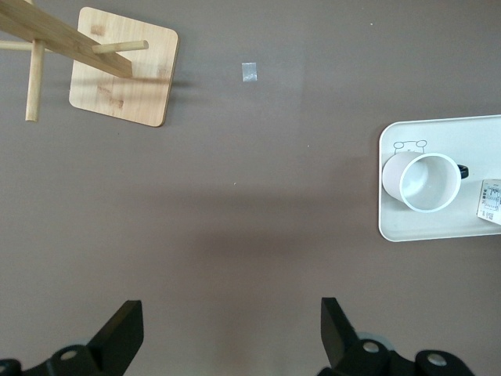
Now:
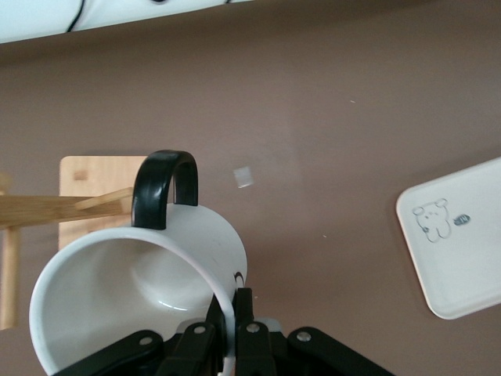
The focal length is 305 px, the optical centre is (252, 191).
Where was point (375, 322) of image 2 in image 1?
[330, 229]
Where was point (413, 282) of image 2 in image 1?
[372, 205]
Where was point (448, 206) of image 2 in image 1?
[426, 147]
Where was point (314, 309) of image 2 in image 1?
[281, 206]
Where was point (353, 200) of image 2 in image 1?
[343, 120]
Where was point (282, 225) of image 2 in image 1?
[274, 126]
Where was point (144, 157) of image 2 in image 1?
[160, 28]
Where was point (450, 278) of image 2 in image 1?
[405, 209]
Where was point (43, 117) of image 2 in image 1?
out of view
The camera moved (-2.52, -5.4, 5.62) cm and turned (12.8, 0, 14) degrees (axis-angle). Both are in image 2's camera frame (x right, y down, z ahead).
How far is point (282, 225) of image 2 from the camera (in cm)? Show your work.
Same point in image 1: (274, 126)
Lens distortion: small
Corrected for the turn = (274, 126) rotated by (-12.8, 0, -14) degrees = (266, 191)
Disparity in y = 191 - 225 = -34 px
Pixels from centre = 191 - 191 = 0 px
Depth = (focal length * move down - pixels from centre * move ahead) / disparity = (305 * (-5.4) - 0 * 5.62) / (-34) = (-1647 - 0) / (-34) = -1647 / (-34) = 48.4 cm
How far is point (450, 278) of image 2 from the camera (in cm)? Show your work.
Same point in image 1: (405, 209)
Lens distortion: small
Corrected for the turn = (405, 209) rotated by (-12.8, 0, -14) degrees = (417, 239)
Disparity in y = 239 - 278 = -39 px
Pixels from centre = 239 - 191 = 48 px
Depth = (focal length * move down - pixels from centre * move ahead) / disparity = (305 * (-5.4) - 48 * 5.62) / (-39) = (-1647 - 269.76) / (-39) = -1916.76 / (-39) = 49.1 cm
